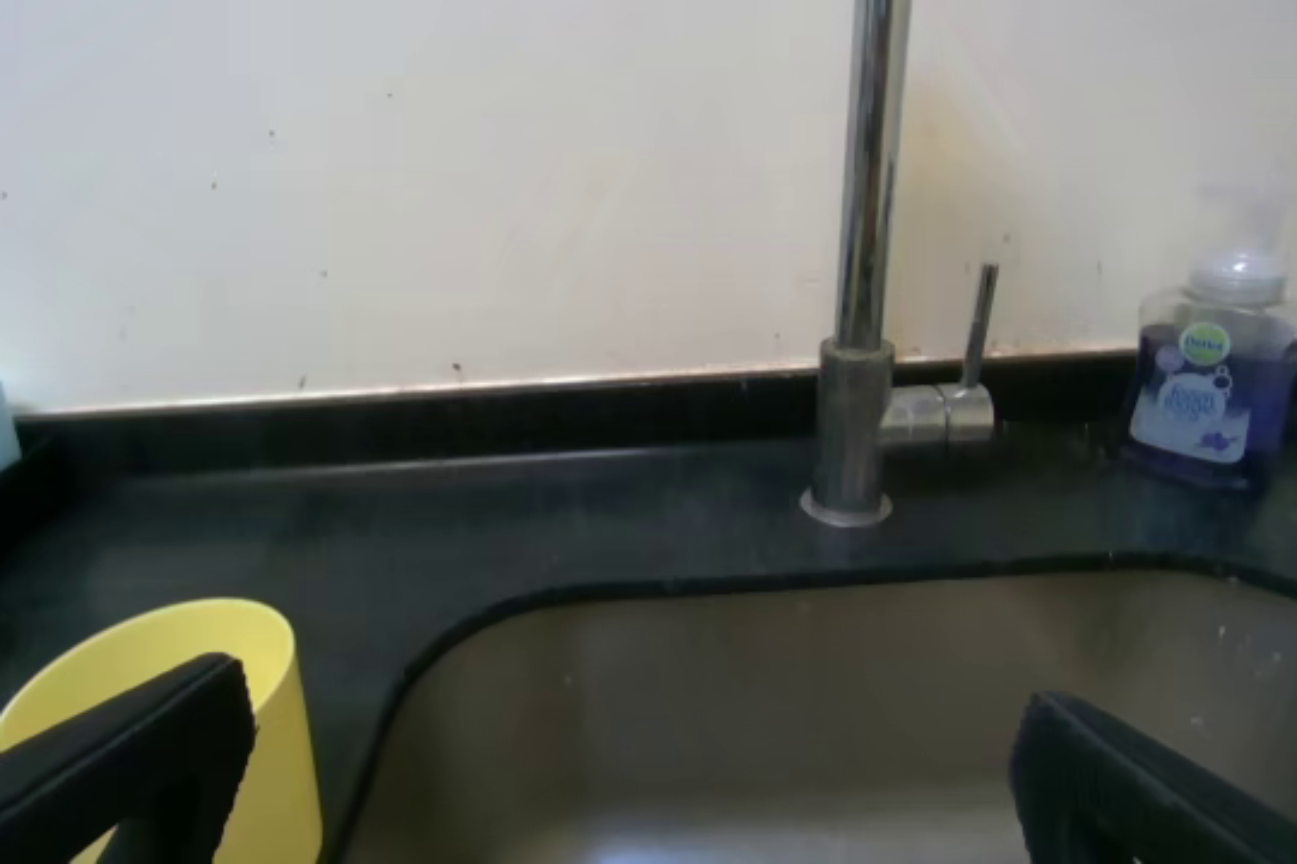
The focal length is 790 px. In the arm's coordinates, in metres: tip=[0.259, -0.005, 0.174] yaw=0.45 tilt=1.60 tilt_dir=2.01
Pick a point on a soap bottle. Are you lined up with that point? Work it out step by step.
Soap bottle: at (1226, 359)
Spot straight below the gripper: below the image
Gap right in the image ≈ 0.296 m
Gap up in the image ≈ 0.314 m
Image right, in the arm's axes = (cos(yaw), sin(yaw)) = (cos(0.45), sin(0.45)) = (0.900, 0.435)
Image up, in the arm's axes = (-sin(yaw), cos(yaw)) = (-0.435, 0.900)
Move = gap right × image right + gap up × image up = 0.296 × (0.900, 0.435) + 0.314 × (-0.435, 0.900) = (0.130, 0.411) m
New position = tip + move = (0.259, -0.005) + (0.130, 0.411) = (0.389, 0.406) m
Length of the move = √(0.130² + 0.411²) = 0.431 m
Lined up (within 0.02 m)? 0.431 ≥ 0.02, so no
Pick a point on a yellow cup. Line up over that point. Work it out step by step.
Yellow cup: at (285, 764)
Spot straight below the gripper: below the image
Gap right in the image ≈ -0.111 m
Gap up in the image ≈ 0.085 m
Image right, in the arm's axes = (cos(yaw), sin(yaw)) = (cos(0.45), sin(0.45)) = (0.900, 0.435)
Image up, in the arm's axes = (-sin(yaw), cos(yaw)) = (-0.435, 0.900)
Move = gap right × image right + gap up × image up = -0.111 × (0.900, 0.435) + 0.085 × (-0.435, 0.900) = (-0.137, 0.028) m
New position = tip + move = (0.259, -0.005) + (-0.137, 0.028) = (0.122, 0.023) m
Length of the move = √((-0.137)² + 0.028²) = 0.140 m
Lined up to begin with (within 0.02 m)? 0.140 ≥ 0.02, so no
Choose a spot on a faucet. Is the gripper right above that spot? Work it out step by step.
Faucet: at (862, 263)
Spot straight below the gripper: below the image
Gap right in the image ≈ 0.102 m
Gap up in the image ≈ 0.299 m
Image right, in the arm's axes = (cos(yaw), sin(yaw)) = (cos(0.45), sin(0.45)) = (0.900, 0.435)
Image up, in the arm's axes = (-sin(yaw), cos(yaw)) = (-0.435, 0.900)
Move = gap right × image right + gap up × image up = 0.102 × (0.900, 0.435) + 0.299 × (-0.435, 0.900) = (-0.038, 0.313) m
New position = tip + move = (0.259, -0.005) + (-0.038, 0.313) = (0.221, 0.308) m
Length of the move = √((-0.038)² + 0.313²) = 0.315 m
Lined up (within 0.02 m)? 0.315 ≥ 0.02, so no
